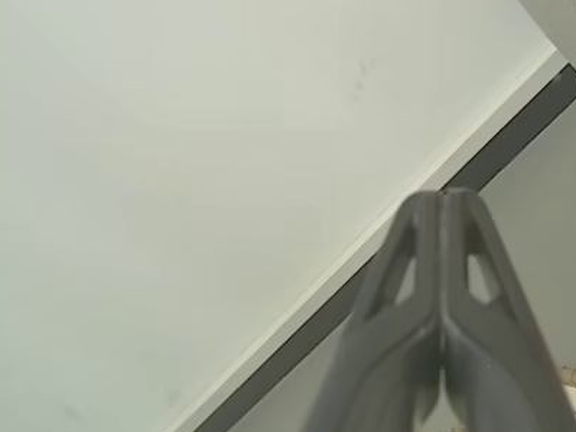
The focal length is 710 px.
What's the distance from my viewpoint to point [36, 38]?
Around 0.678 m.
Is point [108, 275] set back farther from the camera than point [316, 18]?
Yes
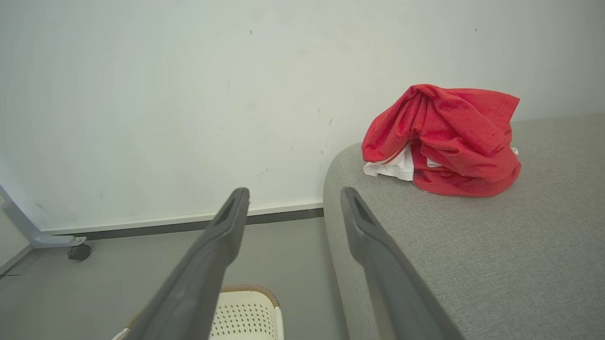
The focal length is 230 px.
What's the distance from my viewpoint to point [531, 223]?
Around 0.249 m.
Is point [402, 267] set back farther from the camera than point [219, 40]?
No
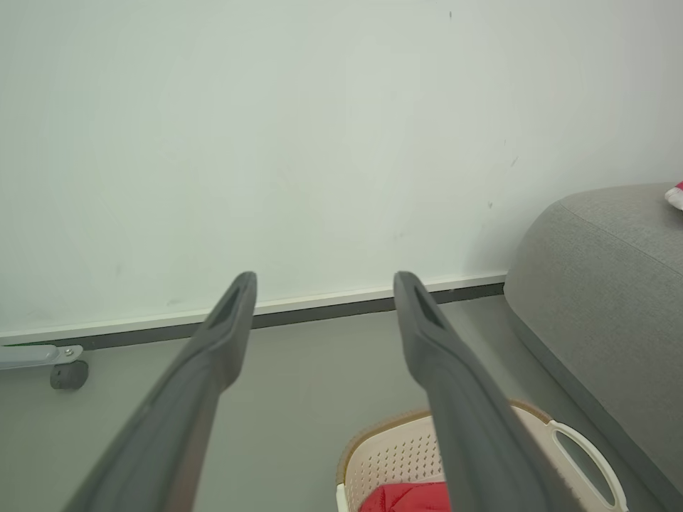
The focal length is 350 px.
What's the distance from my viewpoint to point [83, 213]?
Around 0.567 m.
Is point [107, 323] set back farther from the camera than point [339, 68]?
Yes
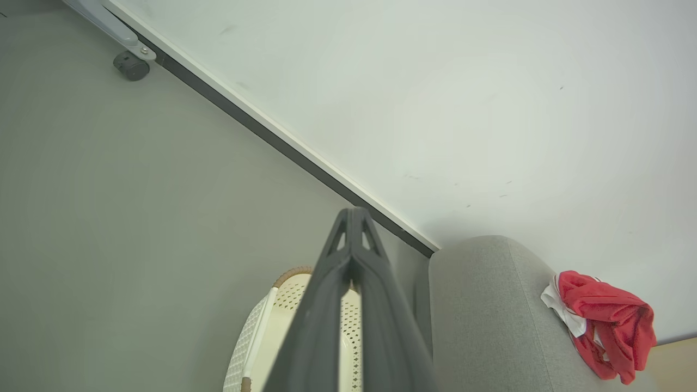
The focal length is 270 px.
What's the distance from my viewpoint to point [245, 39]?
Around 0.561 m.
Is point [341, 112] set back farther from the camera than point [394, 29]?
Yes
